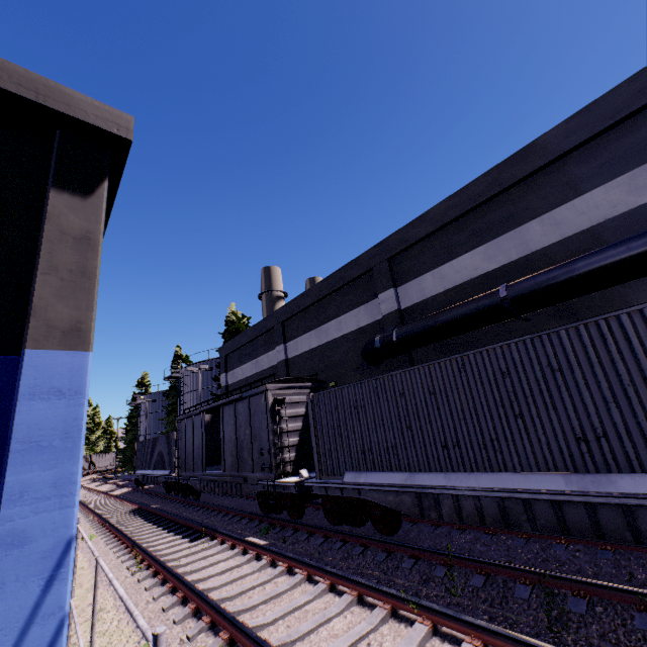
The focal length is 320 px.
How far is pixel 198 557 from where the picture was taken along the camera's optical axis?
905 cm

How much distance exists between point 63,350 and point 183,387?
33343mm

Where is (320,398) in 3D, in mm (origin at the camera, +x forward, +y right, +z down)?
(10523, -82, 2450)

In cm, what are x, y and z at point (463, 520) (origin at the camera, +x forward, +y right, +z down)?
(659, 285, 400)

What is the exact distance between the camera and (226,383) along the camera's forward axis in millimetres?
26906

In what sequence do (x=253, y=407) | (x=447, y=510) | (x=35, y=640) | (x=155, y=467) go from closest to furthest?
(x=35, y=640) → (x=447, y=510) → (x=253, y=407) → (x=155, y=467)

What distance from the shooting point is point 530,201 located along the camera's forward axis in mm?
10680

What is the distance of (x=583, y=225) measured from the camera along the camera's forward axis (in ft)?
31.2

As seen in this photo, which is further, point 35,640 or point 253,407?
point 253,407

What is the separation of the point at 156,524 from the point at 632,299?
62.4 ft

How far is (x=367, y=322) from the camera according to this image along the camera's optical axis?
51.4 ft

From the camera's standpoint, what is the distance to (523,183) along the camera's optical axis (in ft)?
35.8

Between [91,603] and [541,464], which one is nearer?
[541,464]

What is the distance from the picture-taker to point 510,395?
6230mm

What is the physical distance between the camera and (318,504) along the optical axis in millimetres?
12953

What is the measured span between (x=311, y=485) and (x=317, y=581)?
3.31 m

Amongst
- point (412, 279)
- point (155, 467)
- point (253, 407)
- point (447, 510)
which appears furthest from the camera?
point (155, 467)

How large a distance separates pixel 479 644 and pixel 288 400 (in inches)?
367

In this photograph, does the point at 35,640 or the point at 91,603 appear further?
the point at 91,603

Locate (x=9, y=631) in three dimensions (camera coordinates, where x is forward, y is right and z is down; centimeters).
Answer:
(451, -437, 429)

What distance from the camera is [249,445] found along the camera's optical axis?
42.7 feet

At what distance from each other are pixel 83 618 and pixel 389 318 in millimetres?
12770

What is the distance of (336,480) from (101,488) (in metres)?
39.9
